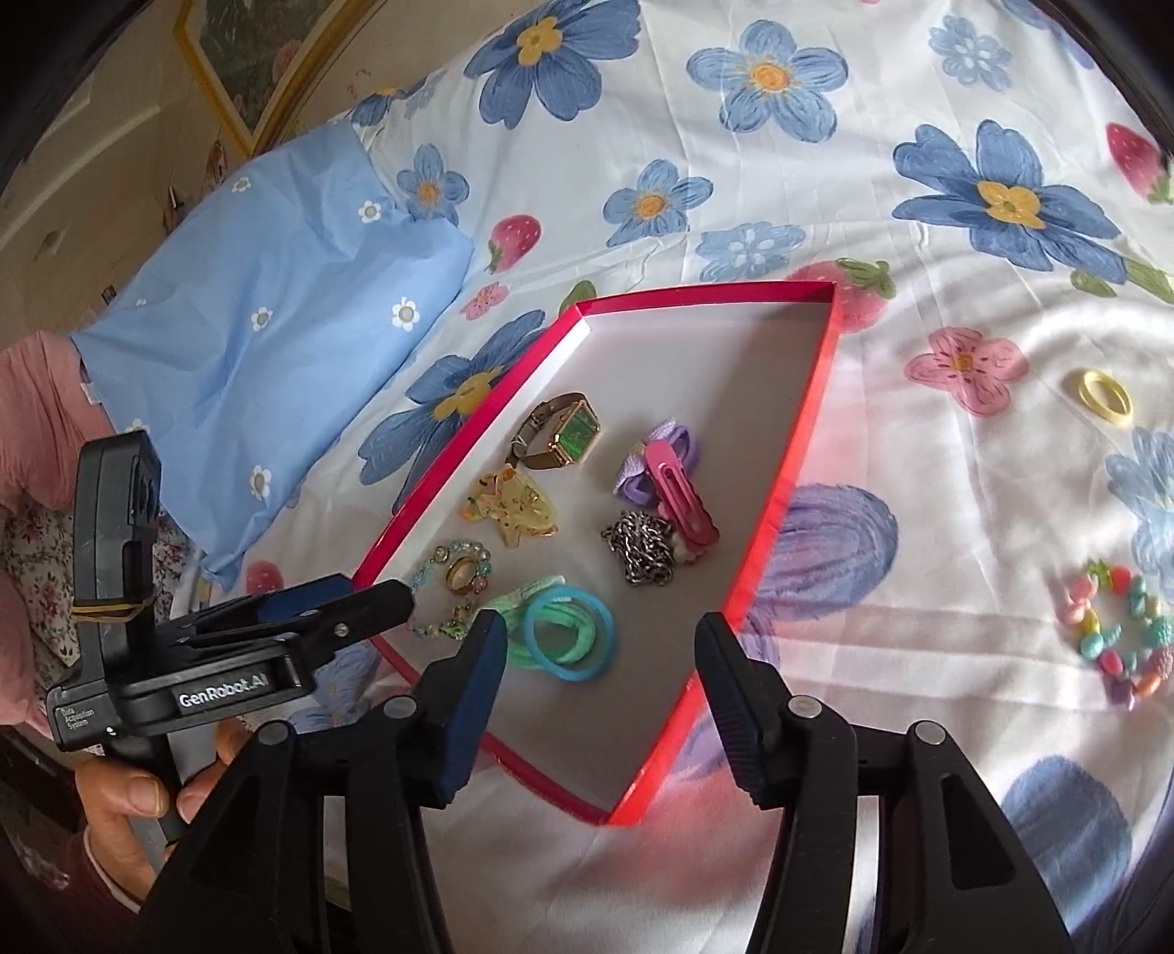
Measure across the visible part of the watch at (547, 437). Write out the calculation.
Physical size ≈ 6.0 cm
Opposite edges: (509, 453), (596, 417)
Size in pixels = √((596 - 509)² + (453 - 417)²) = 94 px
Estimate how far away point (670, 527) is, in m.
0.195
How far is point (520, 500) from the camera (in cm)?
22.5
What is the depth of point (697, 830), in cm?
11.4
